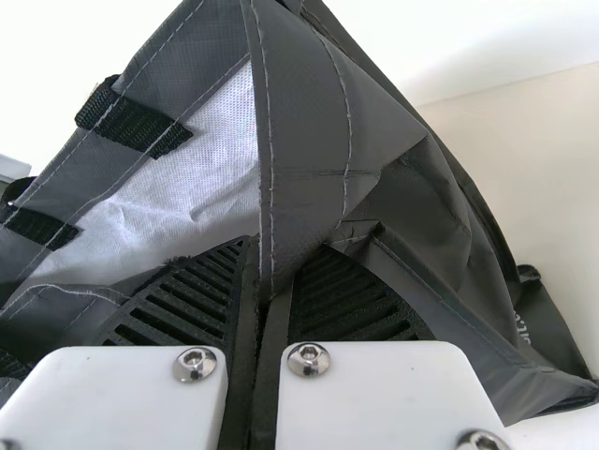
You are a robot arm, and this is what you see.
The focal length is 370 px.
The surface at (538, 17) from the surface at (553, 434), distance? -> Around 0.382 metres.
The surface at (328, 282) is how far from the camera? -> Around 0.098 metres.
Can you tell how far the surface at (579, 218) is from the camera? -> Around 0.349 metres.
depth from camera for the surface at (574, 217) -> Around 0.353 metres.
